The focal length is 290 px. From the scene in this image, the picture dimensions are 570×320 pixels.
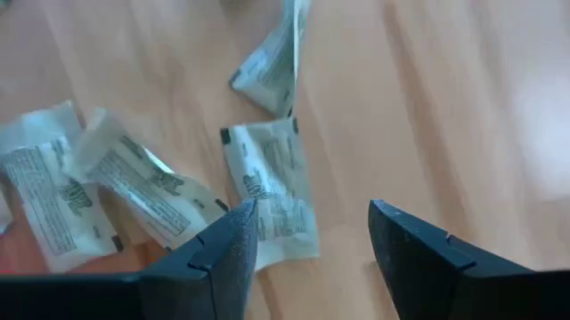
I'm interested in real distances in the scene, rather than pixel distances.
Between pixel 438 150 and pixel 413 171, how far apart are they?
1.5cm

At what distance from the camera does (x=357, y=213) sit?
12.9 centimetres

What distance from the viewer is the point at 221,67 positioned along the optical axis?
4.71 inches

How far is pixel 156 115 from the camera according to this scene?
0.117m

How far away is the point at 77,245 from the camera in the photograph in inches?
4.42

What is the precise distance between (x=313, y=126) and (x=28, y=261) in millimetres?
126

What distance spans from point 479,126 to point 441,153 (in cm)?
2.3

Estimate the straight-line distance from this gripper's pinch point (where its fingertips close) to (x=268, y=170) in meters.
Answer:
0.028

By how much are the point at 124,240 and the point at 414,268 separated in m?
0.108

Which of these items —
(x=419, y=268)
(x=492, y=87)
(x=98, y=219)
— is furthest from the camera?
(x=492, y=87)

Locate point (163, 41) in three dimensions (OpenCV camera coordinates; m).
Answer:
(-0.051, -0.048, 0.116)

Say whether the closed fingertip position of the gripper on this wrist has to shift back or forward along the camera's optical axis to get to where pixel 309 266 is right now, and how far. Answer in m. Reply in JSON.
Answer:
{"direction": "forward", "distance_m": 0.018}

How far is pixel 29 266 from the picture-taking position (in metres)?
0.113

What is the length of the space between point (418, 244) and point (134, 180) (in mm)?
103

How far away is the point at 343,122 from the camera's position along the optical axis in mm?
127

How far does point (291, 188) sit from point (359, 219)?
0.034m

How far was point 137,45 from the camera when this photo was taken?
4.53 inches

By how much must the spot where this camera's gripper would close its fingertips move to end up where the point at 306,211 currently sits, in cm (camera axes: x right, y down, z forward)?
(-0.3, 0.3, 1.6)

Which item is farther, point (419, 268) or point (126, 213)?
point (126, 213)

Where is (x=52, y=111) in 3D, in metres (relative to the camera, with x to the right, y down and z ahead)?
(-0.092, -0.019, 0.112)

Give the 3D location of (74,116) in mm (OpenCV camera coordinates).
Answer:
(-85, -17, 113)

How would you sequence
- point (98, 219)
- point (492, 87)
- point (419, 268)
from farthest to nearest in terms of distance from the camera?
1. point (492, 87)
2. point (98, 219)
3. point (419, 268)

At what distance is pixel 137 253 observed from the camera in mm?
118

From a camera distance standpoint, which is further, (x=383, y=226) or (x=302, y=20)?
(x=302, y=20)

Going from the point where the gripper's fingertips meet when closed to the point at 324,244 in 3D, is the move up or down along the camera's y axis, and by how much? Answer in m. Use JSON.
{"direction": "down", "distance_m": 0.019}

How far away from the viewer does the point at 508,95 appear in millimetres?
136

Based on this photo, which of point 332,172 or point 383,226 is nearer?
point 383,226
